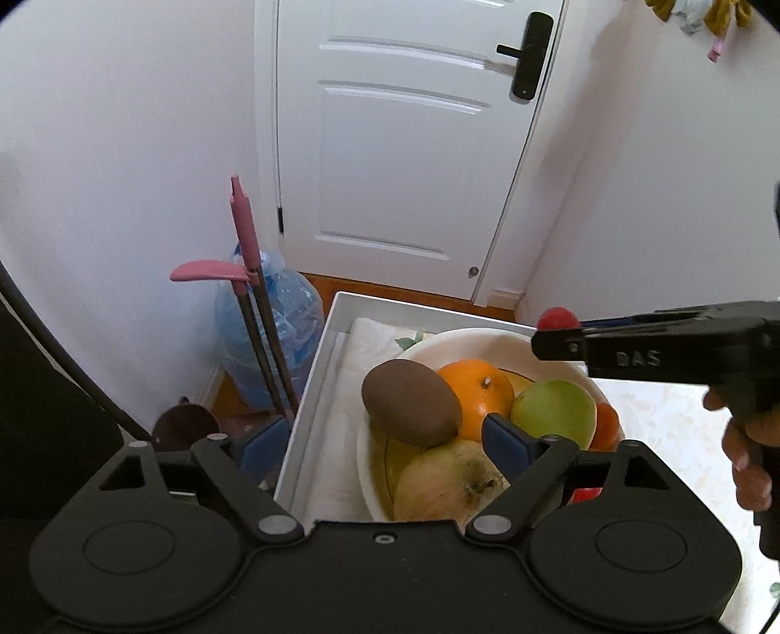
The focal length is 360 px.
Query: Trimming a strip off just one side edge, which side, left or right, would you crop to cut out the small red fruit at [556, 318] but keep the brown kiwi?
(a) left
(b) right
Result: (b) right
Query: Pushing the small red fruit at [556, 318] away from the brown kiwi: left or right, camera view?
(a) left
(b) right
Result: (b) right
